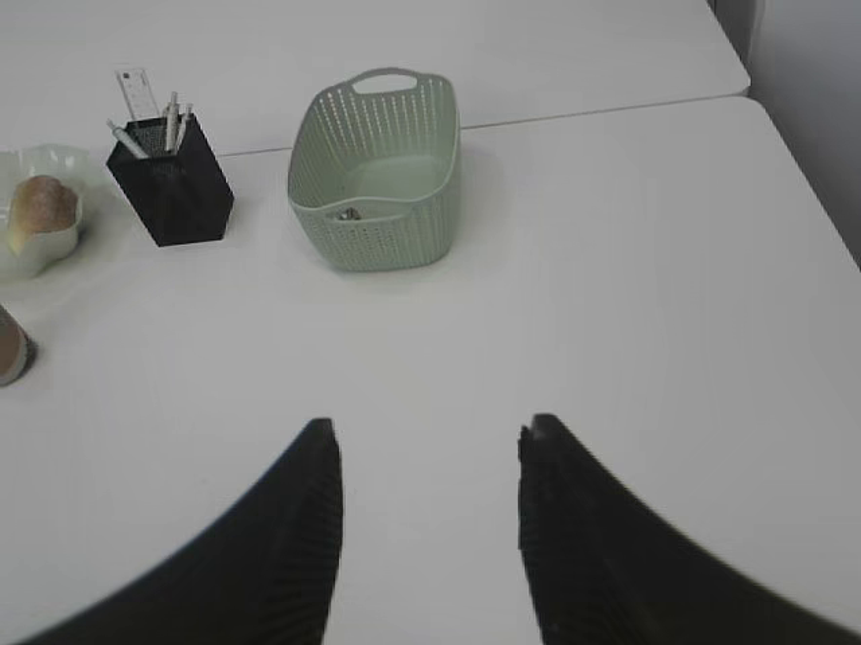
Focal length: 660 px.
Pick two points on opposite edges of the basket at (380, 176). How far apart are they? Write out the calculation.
True span ~ 16.3 cm
Edges: (288, 168), (459, 172)
Apparent span = sqrt((459 - 288)**2 + (172 - 168)**2) = 171 px
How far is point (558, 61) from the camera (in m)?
0.815
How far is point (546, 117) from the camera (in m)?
0.746
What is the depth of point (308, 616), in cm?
9.3
